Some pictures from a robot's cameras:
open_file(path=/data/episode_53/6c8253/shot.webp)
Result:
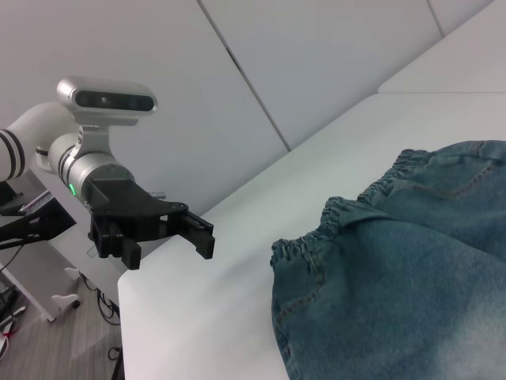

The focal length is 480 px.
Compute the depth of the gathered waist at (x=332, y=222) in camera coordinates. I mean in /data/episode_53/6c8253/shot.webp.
About 0.529 m.
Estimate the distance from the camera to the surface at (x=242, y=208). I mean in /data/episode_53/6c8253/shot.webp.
About 0.814 m.
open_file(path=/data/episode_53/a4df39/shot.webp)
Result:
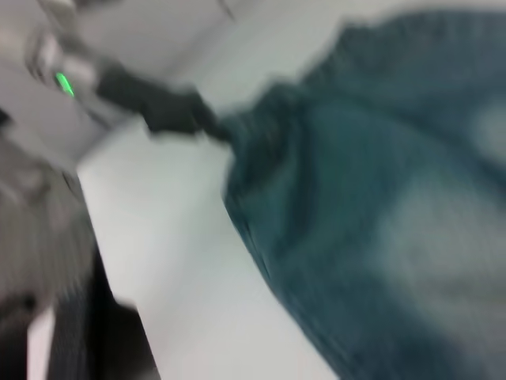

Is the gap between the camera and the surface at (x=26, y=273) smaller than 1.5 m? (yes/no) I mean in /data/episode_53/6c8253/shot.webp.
No.
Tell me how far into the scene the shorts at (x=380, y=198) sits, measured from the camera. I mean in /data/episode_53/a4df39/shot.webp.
About 0.385 m.
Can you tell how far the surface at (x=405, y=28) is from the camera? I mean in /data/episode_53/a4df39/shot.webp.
About 0.498 m.
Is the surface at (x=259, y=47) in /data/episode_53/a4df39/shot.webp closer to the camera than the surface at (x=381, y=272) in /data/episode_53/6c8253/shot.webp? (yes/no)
No.
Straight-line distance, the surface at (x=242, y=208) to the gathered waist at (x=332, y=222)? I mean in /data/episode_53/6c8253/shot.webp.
About 0.306 m.
